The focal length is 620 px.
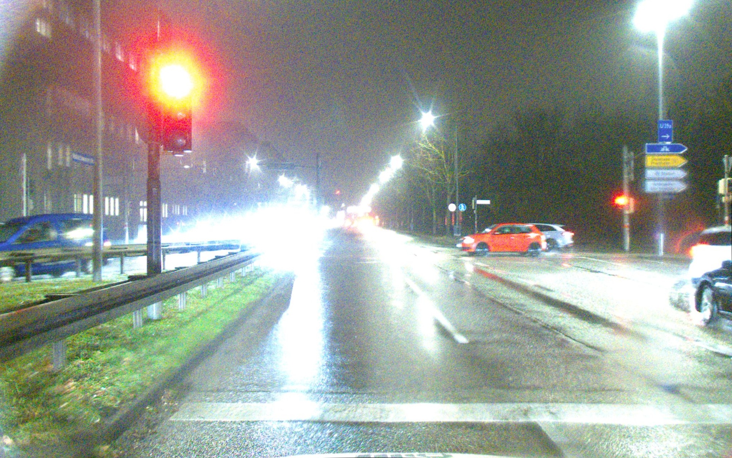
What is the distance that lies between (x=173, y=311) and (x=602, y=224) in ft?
151

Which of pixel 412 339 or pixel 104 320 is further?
pixel 412 339

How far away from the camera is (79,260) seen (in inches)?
565

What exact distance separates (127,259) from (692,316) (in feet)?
41.9

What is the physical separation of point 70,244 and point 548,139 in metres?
60.7

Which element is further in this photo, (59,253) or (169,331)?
(59,253)

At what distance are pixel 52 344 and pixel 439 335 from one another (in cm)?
541

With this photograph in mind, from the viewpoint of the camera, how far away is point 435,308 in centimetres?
1156

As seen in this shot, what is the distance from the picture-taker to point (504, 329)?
9214 mm

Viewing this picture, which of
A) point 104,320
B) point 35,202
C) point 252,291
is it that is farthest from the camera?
point 35,202

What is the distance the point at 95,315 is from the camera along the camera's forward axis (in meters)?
5.30

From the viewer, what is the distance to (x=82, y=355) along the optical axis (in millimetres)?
6076

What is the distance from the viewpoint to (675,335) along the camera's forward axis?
28.7 ft

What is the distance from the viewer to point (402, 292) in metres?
14.0

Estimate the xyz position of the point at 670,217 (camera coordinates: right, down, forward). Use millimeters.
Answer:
(23865, -565, 49255)

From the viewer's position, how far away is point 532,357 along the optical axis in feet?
23.8

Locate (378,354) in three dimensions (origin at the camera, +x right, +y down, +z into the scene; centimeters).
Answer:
(7, 151, 757)

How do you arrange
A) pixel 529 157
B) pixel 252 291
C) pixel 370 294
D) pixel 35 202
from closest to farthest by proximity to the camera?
1. pixel 252 291
2. pixel 370 294
3. pixel 35 202
4. pixel 529 157

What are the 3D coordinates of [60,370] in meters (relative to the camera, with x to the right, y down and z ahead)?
(-2.75, 1.22, 5.43)

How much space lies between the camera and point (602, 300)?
12672 millimetres

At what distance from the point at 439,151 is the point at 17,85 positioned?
34782 millimetres

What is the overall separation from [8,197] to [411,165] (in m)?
33.2
